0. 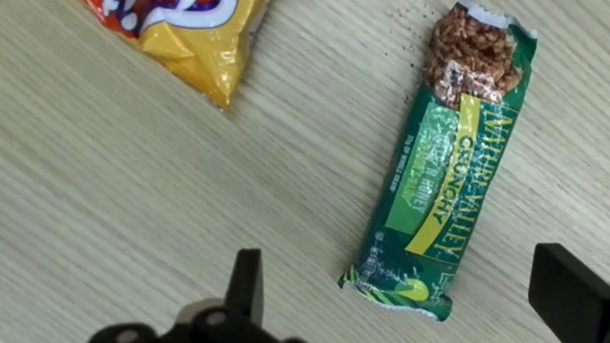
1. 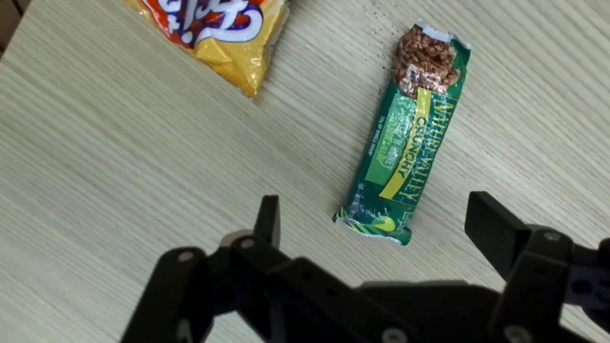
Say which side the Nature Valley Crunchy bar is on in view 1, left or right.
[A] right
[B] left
A
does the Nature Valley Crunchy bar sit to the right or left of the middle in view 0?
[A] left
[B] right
B
